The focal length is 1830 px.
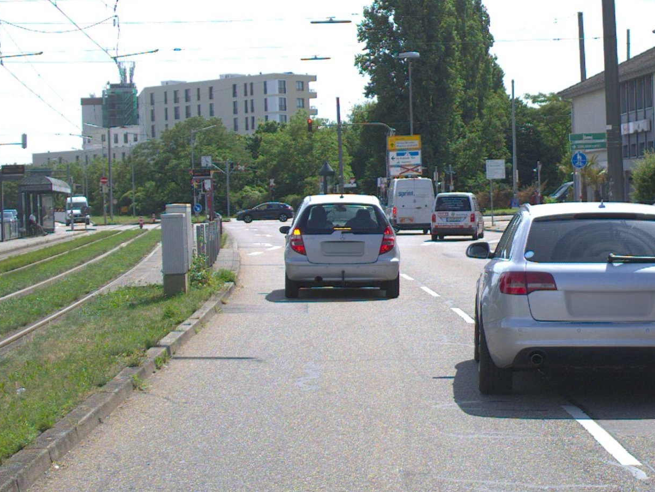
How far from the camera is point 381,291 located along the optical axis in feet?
92.1

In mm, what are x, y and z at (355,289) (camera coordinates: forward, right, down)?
(29014, 445, 674)

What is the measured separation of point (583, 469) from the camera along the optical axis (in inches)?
411

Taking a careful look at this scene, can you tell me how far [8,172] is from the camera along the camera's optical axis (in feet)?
238

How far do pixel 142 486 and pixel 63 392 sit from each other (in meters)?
4.50

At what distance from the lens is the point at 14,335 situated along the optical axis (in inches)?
862

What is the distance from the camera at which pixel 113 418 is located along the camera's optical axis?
40.1ft

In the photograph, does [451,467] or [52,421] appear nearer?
[451,467]

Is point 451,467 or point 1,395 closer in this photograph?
point 451,467

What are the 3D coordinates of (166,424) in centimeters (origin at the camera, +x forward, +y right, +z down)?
(1228, -107, 118)

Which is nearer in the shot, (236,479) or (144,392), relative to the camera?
(236,479)

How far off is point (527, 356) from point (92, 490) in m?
4.11

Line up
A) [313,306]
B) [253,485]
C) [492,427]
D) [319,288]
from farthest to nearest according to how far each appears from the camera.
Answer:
[319,288] > [313,306] > [492,427] > [253,485]

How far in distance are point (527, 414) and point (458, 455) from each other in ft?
6.70

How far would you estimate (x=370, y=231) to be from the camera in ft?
89.2

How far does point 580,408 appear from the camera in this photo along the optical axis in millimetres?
13201

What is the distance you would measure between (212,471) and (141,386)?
3631mm

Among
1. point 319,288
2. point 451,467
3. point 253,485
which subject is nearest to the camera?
point 253,485

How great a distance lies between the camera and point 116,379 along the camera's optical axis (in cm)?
1406

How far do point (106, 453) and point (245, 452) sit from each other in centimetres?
83

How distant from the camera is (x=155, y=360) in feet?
50.2

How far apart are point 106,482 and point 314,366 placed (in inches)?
257

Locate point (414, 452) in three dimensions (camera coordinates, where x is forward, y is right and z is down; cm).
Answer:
(1098, 52, 123)
